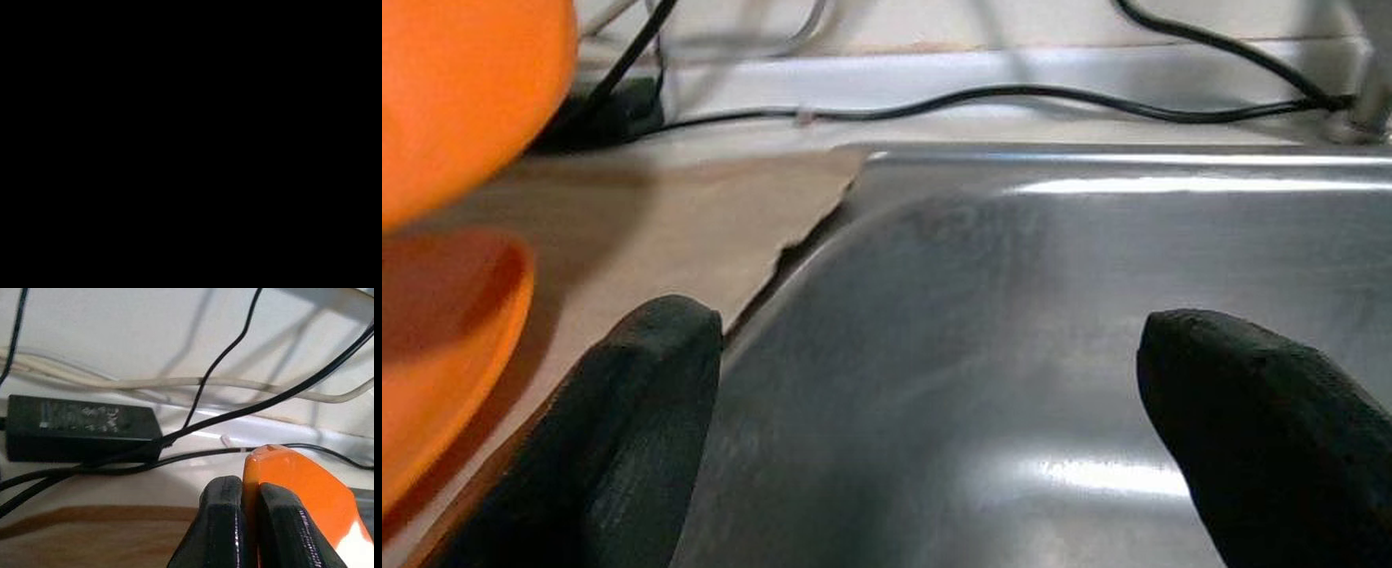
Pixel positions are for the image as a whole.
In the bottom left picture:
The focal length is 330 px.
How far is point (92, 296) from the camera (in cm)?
27.3
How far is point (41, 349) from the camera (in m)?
0.28
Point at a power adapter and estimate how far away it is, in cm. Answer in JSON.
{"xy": [76, 428], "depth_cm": 28.5}
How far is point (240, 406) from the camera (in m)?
0.40
